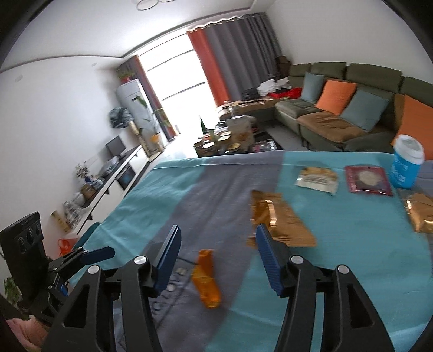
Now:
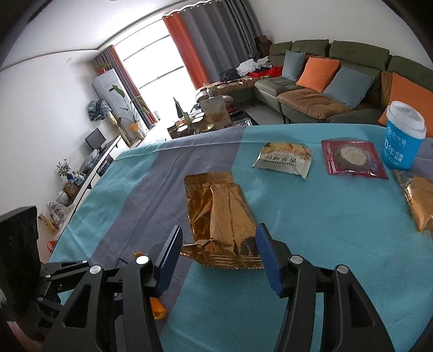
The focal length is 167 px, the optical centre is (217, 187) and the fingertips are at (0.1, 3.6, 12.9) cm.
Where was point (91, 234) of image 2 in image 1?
[135, 235]
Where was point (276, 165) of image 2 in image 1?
[312, 184]
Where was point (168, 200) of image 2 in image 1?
[223, 208]
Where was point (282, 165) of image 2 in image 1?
[317, 185]
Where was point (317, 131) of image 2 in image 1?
[341, 158]
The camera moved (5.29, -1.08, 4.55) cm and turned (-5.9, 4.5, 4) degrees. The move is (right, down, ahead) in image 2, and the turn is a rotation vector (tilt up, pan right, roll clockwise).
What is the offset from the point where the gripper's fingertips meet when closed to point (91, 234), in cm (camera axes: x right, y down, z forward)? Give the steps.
Same point in image 1: (135, 235)
Lens distortion: too large to triangulate
Depth ≈ 21.9 cm
Right of the camera ≈ -21.9 cm
Down from the camera ≈ 8.1 cm
From the fingertips = (right, down, depth) − fingertips = (-21.9, 8.1, 21.9) − (0.1, 3.6, 12.9) = (-22.0, 4.5, 9.0) cm
Between the fingers? no
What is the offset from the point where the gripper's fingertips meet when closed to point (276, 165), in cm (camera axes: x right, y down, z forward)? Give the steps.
Same point in image 1: (312, 184)
Lens distortion: too large to triangulate
Depth ≈ 16.7 cm
Right of the camera ≈ 6.2 cm
Down from the camera ≈ -2.4 cm
From the fingertips = (right, down, depth) − fingertips = (6.2, -2.4, 16.7) − (0.1, 3.6, 12.9) = (6.1, -6.0, 3.8) cm
Between the fingers? no
